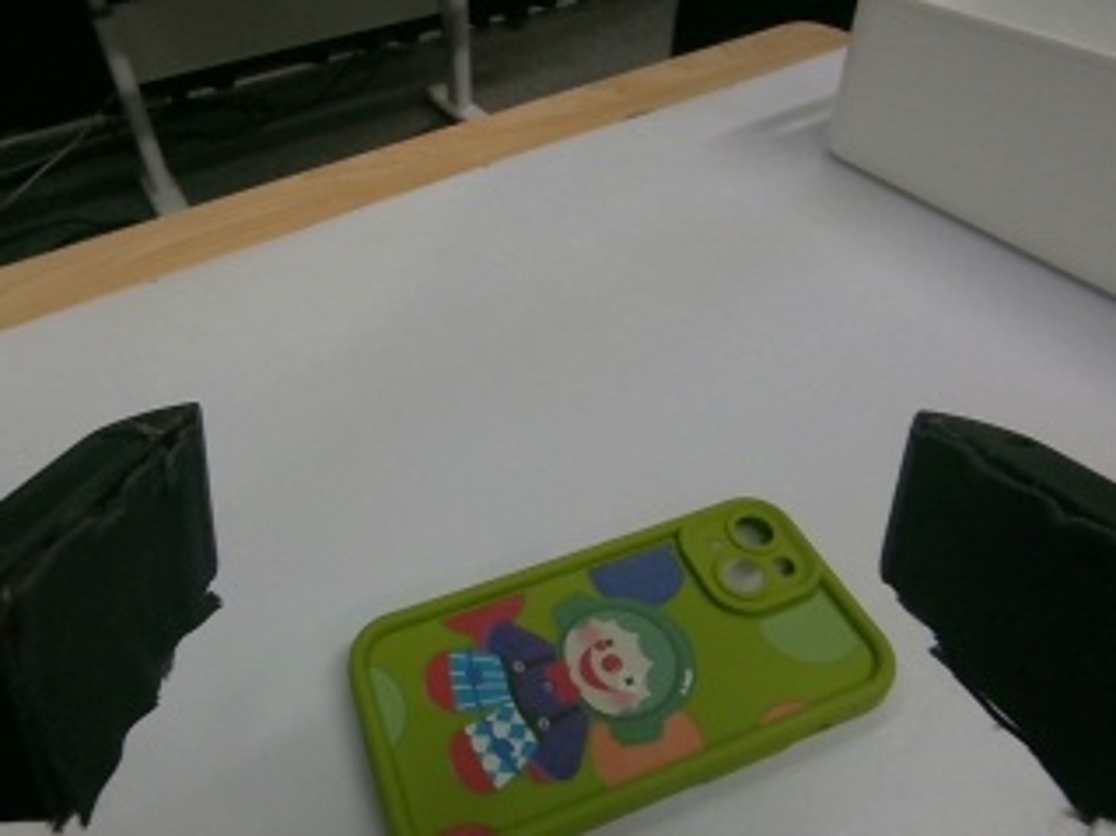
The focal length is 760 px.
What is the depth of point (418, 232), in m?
0.406
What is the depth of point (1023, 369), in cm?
31.7
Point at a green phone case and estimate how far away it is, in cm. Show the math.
Pixel: (578, 687)
Edges: (371, 760), (852, 599)
Span in the image = sqrt((852 - 371)^2 + (760 - 599)^2) = 507 px
Physical span ≈ 14.9 cm
Depth = focal length * physical span / span in the image = 760 * 14.9 / 507 = 22.3 cm
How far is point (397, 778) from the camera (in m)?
0.199
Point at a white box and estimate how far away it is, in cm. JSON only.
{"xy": [1026, 110], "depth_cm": 34.0}
